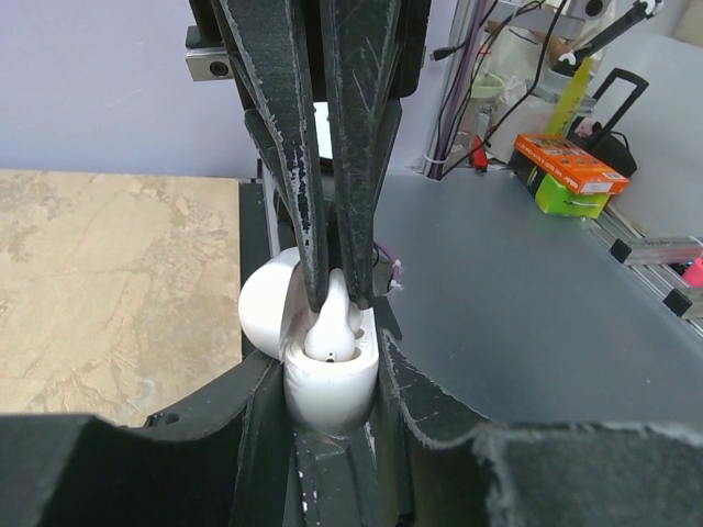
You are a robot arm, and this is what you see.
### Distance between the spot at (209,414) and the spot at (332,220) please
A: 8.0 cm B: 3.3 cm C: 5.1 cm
C

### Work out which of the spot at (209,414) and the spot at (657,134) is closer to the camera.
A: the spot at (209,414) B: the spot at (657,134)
A

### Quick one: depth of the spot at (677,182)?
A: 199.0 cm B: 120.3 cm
A

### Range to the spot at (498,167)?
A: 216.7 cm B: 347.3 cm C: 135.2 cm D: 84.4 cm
D

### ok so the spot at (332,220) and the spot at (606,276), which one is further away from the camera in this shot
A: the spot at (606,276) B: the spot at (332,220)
A

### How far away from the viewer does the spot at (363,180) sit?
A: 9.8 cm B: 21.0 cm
A

